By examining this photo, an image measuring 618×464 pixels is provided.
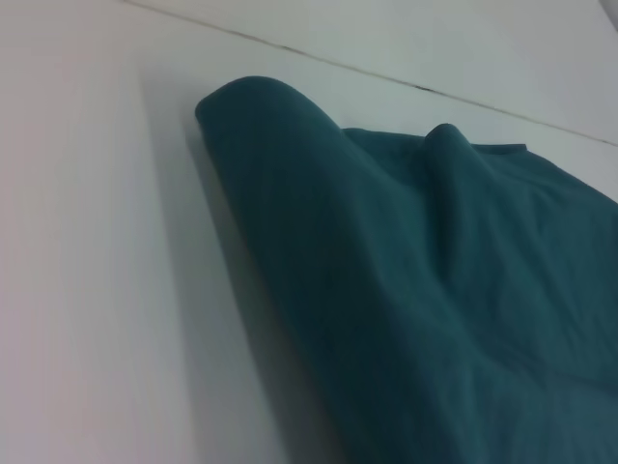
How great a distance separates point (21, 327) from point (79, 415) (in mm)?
31

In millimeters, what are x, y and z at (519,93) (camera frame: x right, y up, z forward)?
(171, 112, 467)

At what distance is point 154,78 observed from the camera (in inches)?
9.97

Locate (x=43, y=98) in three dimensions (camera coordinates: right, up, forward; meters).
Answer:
(-0.094, 0.050, 0.217)

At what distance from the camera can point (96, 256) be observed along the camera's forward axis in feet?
0.650

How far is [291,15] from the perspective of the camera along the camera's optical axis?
1.102ft

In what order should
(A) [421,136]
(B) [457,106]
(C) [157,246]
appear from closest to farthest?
(C) [157,246] < (A) [421,136] < (B) [457,106]

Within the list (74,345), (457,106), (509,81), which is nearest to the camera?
(74,345)

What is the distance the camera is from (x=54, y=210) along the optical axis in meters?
0.198

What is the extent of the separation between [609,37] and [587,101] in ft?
0.703

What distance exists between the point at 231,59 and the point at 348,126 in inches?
2.79

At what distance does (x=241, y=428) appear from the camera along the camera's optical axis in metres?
0.198

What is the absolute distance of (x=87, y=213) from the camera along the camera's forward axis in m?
0.204

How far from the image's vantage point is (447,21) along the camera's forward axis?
0.454m

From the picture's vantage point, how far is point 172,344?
19.9 cm

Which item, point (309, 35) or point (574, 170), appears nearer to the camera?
point (309, 35)

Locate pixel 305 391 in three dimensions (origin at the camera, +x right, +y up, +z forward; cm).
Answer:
(0.1, -5.8, 21.9)

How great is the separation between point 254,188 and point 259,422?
0.285 feet

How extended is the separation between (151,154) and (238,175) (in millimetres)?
35

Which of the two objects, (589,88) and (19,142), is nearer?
(19,142)

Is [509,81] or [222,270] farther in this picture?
[509,81]

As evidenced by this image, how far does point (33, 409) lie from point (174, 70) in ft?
0.514

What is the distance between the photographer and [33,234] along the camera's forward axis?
0.622 feet
